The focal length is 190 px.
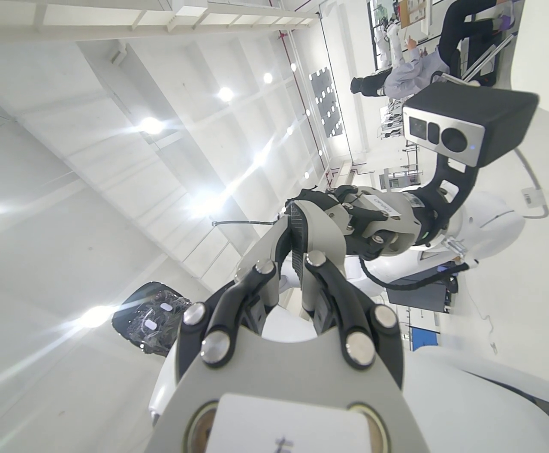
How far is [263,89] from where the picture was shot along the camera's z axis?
623.1cm

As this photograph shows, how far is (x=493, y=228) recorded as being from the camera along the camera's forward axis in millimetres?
220

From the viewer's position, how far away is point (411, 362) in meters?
0.263

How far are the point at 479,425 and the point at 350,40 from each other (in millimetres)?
8136

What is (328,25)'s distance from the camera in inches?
241.50

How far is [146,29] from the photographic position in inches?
164.21

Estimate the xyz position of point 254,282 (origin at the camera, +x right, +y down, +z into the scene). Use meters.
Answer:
(-0.015, 0.028, 0.077)

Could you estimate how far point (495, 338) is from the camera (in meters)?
2.321

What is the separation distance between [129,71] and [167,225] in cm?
362.0

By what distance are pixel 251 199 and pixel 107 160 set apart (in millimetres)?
3474

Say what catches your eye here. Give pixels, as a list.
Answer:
- zip tie (243, 221)

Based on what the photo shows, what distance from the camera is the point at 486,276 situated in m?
2.512

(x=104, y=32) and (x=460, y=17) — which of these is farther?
(x=104, y=32)

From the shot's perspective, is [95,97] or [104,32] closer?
[104,32]

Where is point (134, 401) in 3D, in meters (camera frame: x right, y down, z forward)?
(-3.359, 4.052, 4.067)

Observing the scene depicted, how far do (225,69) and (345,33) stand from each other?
3.914 metres

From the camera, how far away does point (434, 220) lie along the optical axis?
0.666 feet

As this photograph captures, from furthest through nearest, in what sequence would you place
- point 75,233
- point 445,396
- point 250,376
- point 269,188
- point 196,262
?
point 269,188 → point 196,262 → point 75,233 → point 445,396 → point 250,376
